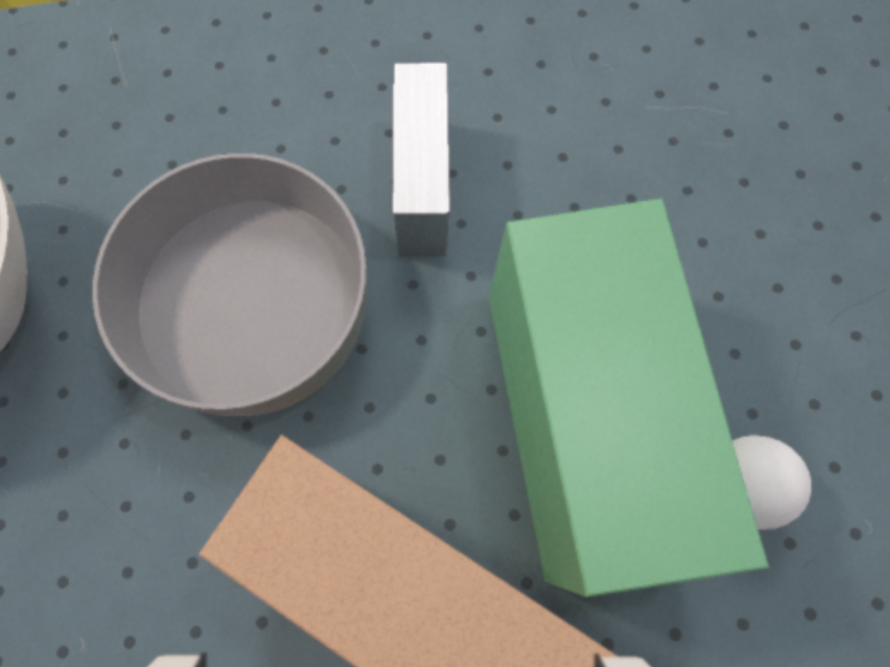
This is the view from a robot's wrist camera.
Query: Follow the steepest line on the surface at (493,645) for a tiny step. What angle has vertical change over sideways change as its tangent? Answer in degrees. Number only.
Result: 0
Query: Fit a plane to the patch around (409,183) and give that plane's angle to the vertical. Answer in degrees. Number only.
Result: 90
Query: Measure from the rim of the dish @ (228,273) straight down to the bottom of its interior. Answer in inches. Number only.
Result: 1.5
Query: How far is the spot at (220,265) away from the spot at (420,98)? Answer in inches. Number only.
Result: 5.5
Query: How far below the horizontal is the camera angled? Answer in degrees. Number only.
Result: 72
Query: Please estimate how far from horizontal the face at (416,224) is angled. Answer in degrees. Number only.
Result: 90
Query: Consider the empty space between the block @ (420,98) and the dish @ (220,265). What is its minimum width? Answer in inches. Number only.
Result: 0.7
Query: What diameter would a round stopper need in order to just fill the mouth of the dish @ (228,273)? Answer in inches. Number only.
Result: 5.1
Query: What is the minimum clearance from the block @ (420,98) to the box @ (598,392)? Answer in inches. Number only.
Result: 1.3
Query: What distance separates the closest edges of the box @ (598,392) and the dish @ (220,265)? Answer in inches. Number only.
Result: 2.5
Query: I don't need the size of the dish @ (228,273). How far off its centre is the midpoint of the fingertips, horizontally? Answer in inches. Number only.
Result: 6.9
